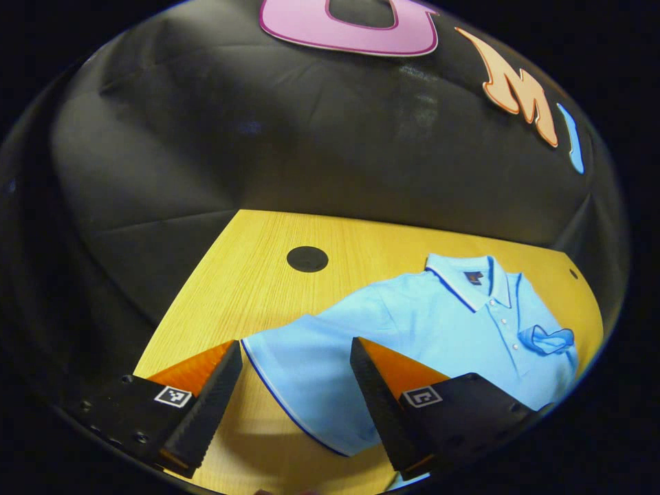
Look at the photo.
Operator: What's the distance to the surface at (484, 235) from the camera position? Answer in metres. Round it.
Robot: 0.40 m
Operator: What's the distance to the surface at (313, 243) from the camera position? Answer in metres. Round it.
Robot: 0.31 m
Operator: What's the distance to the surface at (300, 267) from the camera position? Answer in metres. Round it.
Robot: 0.27 m
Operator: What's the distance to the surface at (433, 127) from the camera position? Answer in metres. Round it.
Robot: 0.27 m
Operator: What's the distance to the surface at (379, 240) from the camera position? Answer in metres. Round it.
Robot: 0.34 m
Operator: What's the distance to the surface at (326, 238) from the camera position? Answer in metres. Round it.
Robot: 0.33 m
